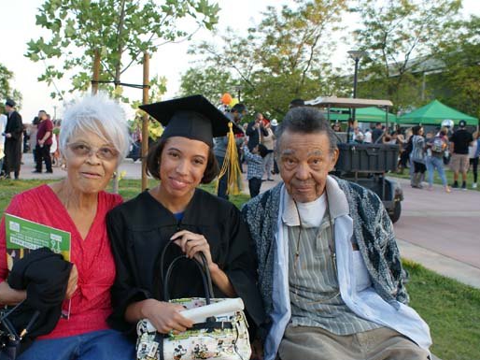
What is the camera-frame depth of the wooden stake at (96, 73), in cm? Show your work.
Edges: (98, 48), (94, 93)
Actual size across the view ≈ 32.0 cm
Size in pixels = √((98 - 94)² + (93 - 48)²) = 45 px
Focal length ≈ 530 px
Depth = focal length × actual size / size in pixels = 530 × 32.0 / 45 = 376.9 cm
